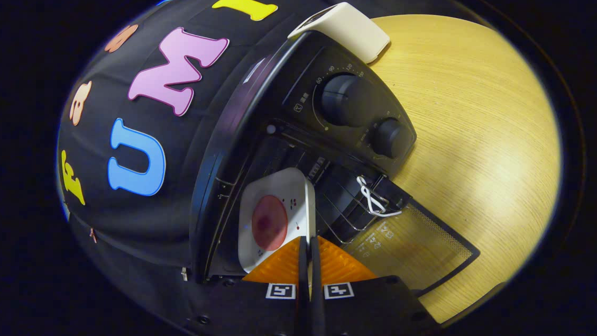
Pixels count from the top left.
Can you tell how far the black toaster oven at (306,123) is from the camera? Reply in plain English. The black toaster oven at (306,123) has a depth from the camera of 10 centimeters.
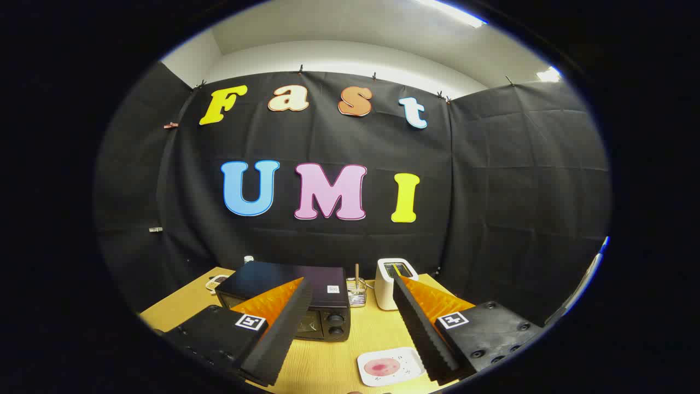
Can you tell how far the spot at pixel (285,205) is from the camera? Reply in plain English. The spot at pixel (285,205) has a depth from the camera of 84 centimeters.
